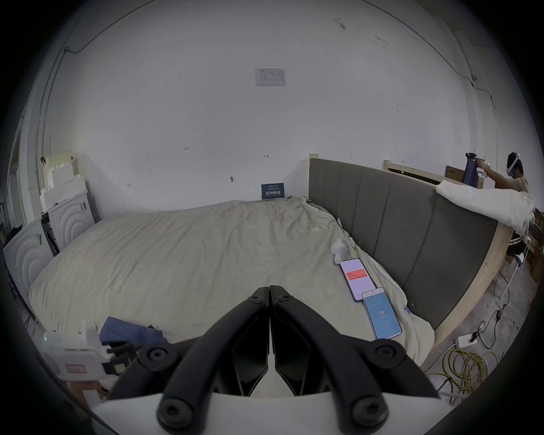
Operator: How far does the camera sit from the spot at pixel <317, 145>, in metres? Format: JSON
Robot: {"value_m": 1.153}
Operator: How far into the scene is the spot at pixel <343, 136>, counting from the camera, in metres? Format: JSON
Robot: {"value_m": 1.143}
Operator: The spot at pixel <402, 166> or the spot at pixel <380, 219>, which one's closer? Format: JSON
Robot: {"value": "spot at pixel <380, 219>"}
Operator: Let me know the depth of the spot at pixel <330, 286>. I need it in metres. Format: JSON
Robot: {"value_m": 0.421}
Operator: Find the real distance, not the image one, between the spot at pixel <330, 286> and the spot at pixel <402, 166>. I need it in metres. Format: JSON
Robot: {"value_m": 1.337}
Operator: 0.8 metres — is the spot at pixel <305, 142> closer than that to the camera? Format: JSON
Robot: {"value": false}
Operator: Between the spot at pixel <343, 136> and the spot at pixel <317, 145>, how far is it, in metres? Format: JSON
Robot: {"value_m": 0.262}
